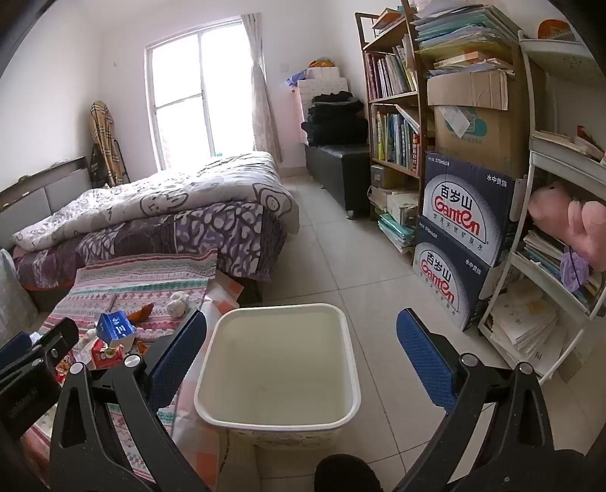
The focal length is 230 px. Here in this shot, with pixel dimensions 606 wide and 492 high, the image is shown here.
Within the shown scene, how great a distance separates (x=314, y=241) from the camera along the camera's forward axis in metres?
1.178

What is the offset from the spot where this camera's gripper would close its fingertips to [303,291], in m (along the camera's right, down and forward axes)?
(0.001, 0.125, 0.727)

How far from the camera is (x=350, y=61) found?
158.6 cm

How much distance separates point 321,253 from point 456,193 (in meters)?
0.660

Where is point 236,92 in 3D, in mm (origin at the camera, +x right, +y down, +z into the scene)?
(-768, -1768, 2161)

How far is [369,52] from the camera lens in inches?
32.46

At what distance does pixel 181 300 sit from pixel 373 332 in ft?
1.755

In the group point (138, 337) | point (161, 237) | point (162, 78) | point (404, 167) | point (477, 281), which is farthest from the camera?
point (162, 78)

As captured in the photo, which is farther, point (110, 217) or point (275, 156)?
point (275, 156)

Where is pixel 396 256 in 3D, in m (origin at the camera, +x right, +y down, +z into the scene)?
(0.415, 0.038, 0.986)

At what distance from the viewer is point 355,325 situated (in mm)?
684

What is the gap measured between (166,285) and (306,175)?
7.394 feet

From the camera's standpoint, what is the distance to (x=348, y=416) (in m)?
0.223

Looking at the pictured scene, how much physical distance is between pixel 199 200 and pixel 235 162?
0.773 m

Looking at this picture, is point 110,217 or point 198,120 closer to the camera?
point 110,217

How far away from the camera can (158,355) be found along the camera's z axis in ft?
0.221

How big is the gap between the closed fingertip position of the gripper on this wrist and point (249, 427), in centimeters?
21.5

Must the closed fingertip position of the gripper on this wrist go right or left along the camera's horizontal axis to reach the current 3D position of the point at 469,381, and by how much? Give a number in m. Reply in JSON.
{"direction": "right", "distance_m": 0.052}

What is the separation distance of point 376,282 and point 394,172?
573 mm

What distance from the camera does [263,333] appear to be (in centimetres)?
42.6

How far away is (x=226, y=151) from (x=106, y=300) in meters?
2.471

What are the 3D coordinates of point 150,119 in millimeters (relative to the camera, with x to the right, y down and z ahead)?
(-1851, -1556, 2059)

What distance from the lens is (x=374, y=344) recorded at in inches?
24.06

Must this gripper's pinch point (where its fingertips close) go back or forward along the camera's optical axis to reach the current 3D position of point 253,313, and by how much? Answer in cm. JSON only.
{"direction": "forward", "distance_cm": 28.0}

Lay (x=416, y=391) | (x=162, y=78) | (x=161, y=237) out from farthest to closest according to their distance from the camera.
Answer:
(x=162, y=78)
(x=161, y=237)
(x=416, y=391)

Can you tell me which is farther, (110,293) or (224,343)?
(110,293)

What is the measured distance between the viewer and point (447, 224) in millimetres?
632
